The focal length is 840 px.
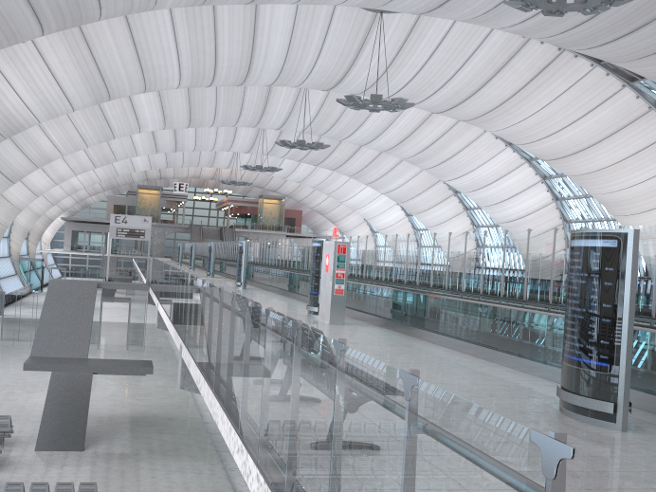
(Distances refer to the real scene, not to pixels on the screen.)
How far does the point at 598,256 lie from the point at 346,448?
5.25 metres

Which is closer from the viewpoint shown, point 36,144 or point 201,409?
point 201,409

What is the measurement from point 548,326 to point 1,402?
1058 inches

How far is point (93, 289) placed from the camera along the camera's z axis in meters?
30.2

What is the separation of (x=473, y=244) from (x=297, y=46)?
99.1 ft

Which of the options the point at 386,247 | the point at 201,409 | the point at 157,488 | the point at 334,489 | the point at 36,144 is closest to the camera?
the point at 334,489

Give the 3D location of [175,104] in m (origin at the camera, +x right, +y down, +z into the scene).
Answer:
(-11.32, -10.51, 62.69)

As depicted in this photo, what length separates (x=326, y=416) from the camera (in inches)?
153

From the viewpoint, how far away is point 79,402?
28461 mm

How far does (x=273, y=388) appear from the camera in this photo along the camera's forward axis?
17.3 ft

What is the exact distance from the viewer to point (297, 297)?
90.3 ft

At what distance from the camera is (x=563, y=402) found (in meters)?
8.52

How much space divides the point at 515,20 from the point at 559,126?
17.3m

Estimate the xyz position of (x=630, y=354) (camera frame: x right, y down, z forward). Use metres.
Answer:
(2.81, 1.00, 7.78)

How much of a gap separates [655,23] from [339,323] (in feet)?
71.9

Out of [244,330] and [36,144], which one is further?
[36,144]

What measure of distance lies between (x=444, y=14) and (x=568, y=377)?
2978 centimetres

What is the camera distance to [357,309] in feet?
68.1

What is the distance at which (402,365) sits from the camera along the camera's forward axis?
38.5 feet

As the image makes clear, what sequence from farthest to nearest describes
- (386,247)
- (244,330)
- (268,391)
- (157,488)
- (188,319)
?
(386,247), (157,488), (188,319), (244,330), (268,391)

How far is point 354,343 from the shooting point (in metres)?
14.4

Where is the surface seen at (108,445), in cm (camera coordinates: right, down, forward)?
(-702, 637, 2683)

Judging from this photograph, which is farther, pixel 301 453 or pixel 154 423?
pixel 154 423
